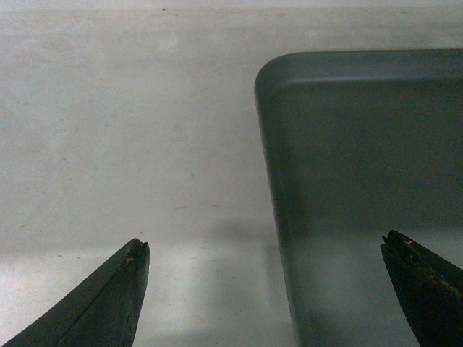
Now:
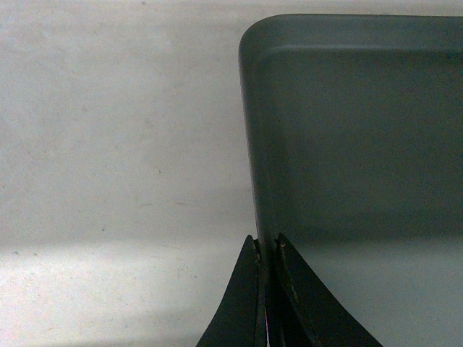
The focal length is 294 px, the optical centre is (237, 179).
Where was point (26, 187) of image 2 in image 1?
[65, 193]
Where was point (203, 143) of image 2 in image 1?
[232, 146]
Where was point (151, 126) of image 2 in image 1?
[180, 130]
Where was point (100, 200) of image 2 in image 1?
[136, 204]
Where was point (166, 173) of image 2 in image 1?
[198, 176]
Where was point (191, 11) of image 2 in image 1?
[211, 16]
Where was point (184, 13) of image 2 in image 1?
[204, 17]
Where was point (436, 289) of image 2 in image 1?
out of view
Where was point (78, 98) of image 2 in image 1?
[108, 105]
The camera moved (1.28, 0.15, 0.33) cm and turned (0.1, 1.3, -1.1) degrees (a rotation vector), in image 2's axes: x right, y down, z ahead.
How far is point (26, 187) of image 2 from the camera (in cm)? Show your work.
In image 1: (65, 193)
Lens distortion: small
Without the rotation = (65, 193) rotated by (-0.1, -1.3, 1.1) degrees = (56, 190)
Parallax in x = 56 - 26 = 30 px
Pixels from centre = 56 - 237 = -181 px
Depth = (focal length * move right - pixels from centre * move ahead) / parallax = (294 * 1.28 - (-181) * 0.33) / 30 = (376.32 - (-59.73)) / 30 = 436.05 / 30 = 14.5 cm
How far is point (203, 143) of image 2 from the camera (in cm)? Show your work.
In image 1: (232, 146)
Lens distortion: small
Without the rotation = (232, 146) rotated by (-0.1, -1.3, 1.1) degrees = (226, 146)
Parallax in x = 226 - 203 = 23 px
Pixels from centre = 226 - 237 = -11 px
Depth = (focal length * move right - pixels from centre * move ahead) / parallax = (294 * 1.28 - (-11) * 0.33) / 23 = (376.32 - (-3.63)) / 23 = 379.95 / 23 = 16.5 cm
